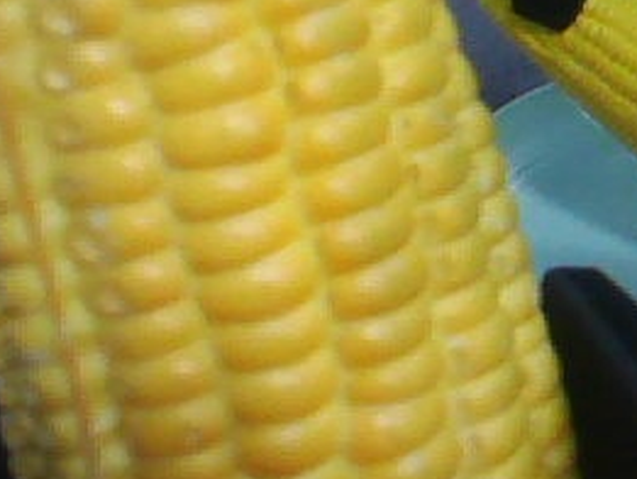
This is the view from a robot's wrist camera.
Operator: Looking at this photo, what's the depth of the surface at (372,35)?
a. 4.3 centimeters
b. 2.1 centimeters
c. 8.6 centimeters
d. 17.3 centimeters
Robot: c.
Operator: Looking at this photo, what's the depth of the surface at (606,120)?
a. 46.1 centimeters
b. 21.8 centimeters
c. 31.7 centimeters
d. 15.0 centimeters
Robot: a.
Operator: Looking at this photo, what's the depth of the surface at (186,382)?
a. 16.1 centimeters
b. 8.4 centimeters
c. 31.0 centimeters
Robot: b.
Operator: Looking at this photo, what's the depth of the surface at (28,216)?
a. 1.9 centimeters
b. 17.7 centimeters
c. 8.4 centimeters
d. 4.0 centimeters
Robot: c.
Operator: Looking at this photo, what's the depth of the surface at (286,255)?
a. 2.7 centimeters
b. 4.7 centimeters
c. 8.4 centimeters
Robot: c.
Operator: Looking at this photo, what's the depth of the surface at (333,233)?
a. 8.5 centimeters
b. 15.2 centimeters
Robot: a.
